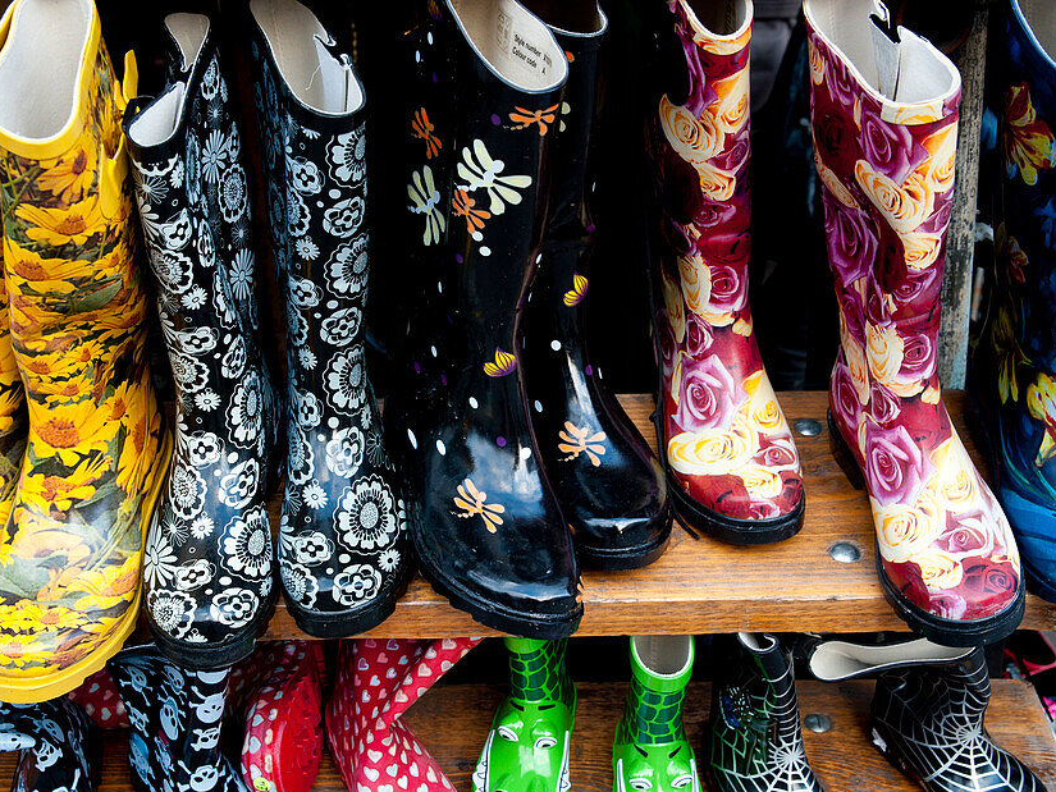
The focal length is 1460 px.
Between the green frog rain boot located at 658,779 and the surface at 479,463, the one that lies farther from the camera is the green frog rain boot located at 658,779.
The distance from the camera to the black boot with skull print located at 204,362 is 32 in.
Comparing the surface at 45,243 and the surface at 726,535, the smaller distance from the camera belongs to the surface at 45,243.
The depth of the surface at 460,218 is 30 in.
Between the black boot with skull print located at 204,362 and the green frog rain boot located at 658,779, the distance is 16 in.
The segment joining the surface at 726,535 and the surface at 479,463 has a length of 6 in.
